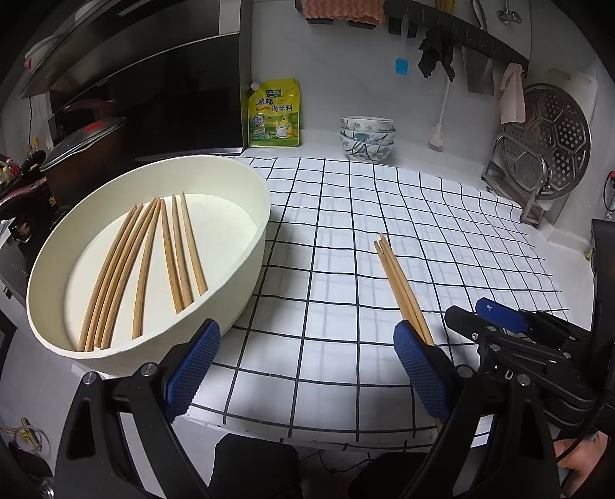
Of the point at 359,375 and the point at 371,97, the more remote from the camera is the point at 371,97.
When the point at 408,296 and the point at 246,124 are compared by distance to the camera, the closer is the point at 408,296.
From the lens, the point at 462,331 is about 0.14 m away.
